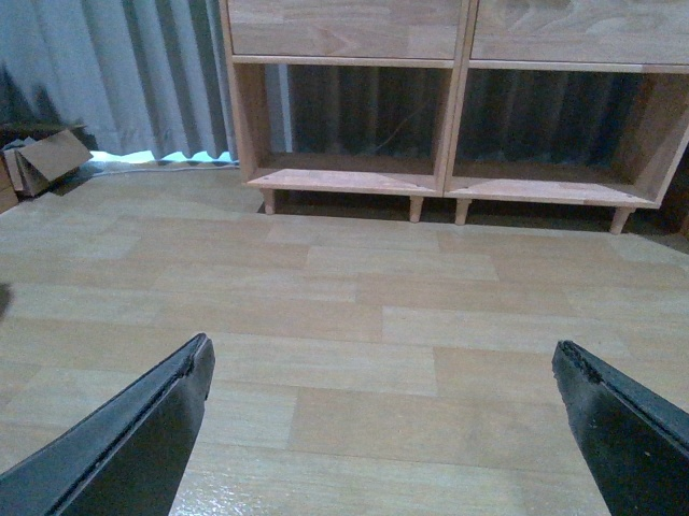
Straight-line distance, the surface at (307, 461) to the wood-pattern floor at (355, 290), in cm? A rough figure will do. Say it as you would aloud.
Forty-three centimetres
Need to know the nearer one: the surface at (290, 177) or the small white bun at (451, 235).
Not found
